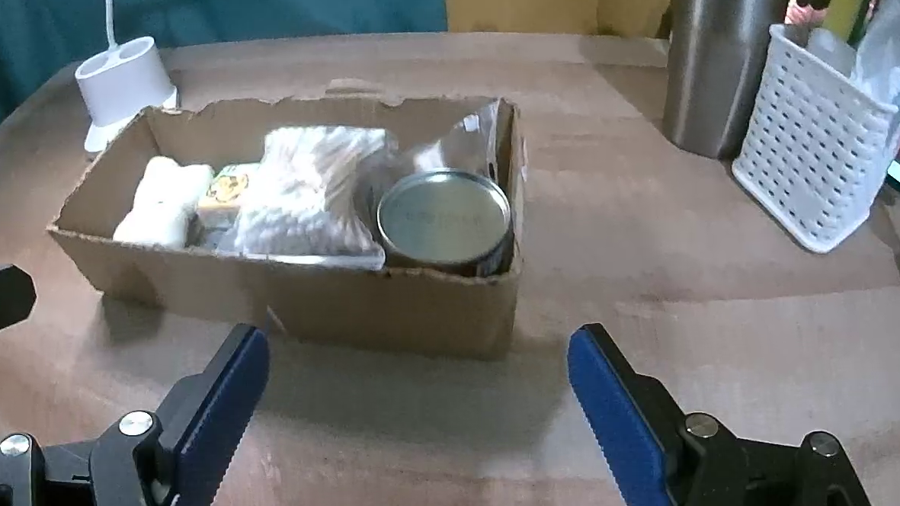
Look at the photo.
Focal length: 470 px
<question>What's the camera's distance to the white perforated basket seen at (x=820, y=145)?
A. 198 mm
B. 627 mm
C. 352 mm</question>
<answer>A. 198 mm</answer>
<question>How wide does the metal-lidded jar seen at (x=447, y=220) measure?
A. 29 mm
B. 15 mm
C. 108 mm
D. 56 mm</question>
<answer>D. 56 mm</answer>
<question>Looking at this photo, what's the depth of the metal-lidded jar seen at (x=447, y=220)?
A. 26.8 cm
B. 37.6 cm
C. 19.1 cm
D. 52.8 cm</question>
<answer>C. 19.1 cm</answer>
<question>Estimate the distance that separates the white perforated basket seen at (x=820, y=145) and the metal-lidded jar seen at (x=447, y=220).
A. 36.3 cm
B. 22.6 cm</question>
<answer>B. 22.6 cm</answer>
